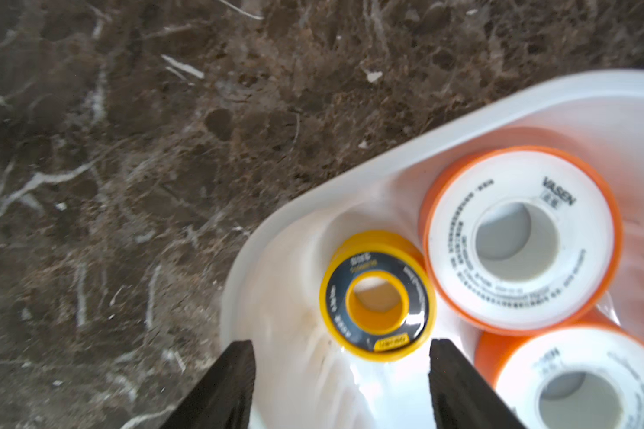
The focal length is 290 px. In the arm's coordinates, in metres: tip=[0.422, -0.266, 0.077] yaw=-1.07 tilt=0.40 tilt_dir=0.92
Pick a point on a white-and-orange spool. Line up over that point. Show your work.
White-and-orange spool: at (526, 197)
Spot straight below the gripper: (354, 295)
Error right in the image ≈ 0.067 m
Error up in the image ≈ 0.045 m
Image right, in the arm's axes = (cos(yaw), sin(yaw)) = (cos(-1.07), sin(-1.07)) = (0.480, -0.877)
Image up, in the arm's axes = (-sin(yaw), cos(yaw)) = (0.877, 0.480)
Move = error right × image right + error up × image up = 0.067 × (0.480, -0.877) + 0.045 × (0.877, 0.480) = (0.072, -0.037) m
Target = tip + move = (0.422, -0.266) + (0.072, -0.037) = (0.494, -0.303) m
Length of the move = √(0.072² + (-0.037)²) = 0.081 m
Already lined up (within 0.02 m)? 0.081 ≥ 0.02, so no
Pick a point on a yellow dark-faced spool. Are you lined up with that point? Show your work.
Yellow dark-faced spool: at (381, 336)
Spot straight below the gripper: (354, 295)
Error right in the image ≈ 0.013 m
Error up in the image ≈ -0.018 m
Image right, in the arm's axes = (cos(yaw), sin(yaw)) = (cos(-1.07), sin(-1.07)) = (0.480, -0.877)
Image up, in the arm's axes = (-sin(yaw), cos(yaw)) = (0.877, 0.480)
Move = error right × image right + error up × image up = 0.013 × (0.480, -0.877) + (-0.018) × (0.877, 0.480) = (-0.010, -0.020) m
Target = tip + move = (0.422, -0.266) + (-0.010, -0.020) = (0.412, -0.286) m
Length of the move = √((-0.010)² + (-0.020)²) = 0.022 m
Lined up (within 0.02 m)? 0.022 ≥ 0.02, so no
